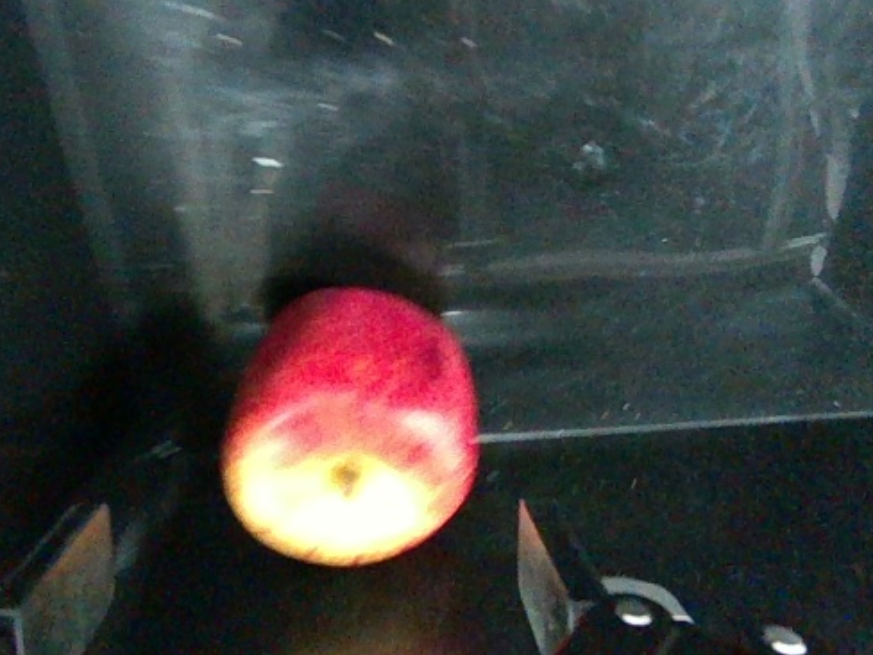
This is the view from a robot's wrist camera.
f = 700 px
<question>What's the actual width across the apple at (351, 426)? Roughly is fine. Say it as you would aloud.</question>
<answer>seven centimetres</answer>
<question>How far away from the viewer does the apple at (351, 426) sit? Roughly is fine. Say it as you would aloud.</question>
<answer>eighteen centimetres</answer>
